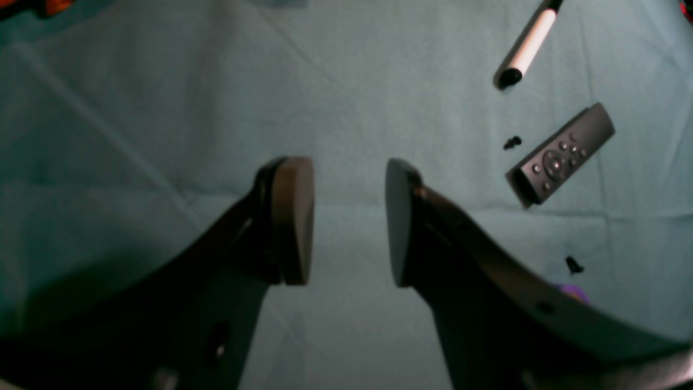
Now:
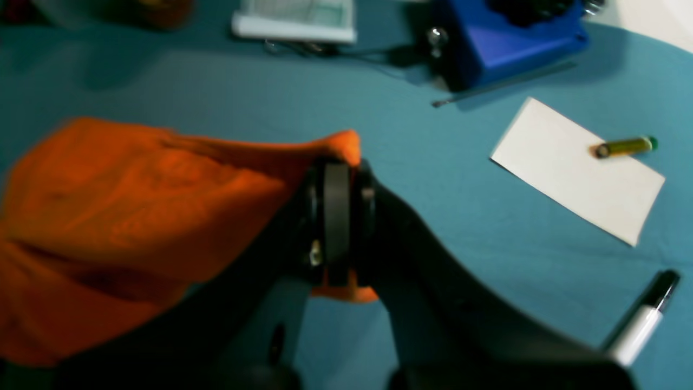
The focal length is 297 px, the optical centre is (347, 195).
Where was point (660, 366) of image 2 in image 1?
[555, 61]
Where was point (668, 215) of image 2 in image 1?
out of view
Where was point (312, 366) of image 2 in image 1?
[288, 21]
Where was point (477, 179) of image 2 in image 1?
out of view
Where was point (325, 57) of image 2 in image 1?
out of view
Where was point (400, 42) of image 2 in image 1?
out of view
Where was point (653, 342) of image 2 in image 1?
[550, 44]
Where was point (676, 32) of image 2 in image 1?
out of view
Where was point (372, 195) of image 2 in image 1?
on the gripper
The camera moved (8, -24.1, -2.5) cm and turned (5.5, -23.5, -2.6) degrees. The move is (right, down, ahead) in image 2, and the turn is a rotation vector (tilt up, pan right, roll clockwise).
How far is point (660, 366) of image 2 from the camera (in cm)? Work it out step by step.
Same point in image 1: (555, 61)
Lens distortion: too large to triangulate
Estimated depth ≈ 23.2 cm
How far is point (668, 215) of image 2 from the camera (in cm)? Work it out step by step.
Same point in image 1: out of view, so can't triangulate
Estimated depth ≈ 25.8 cm
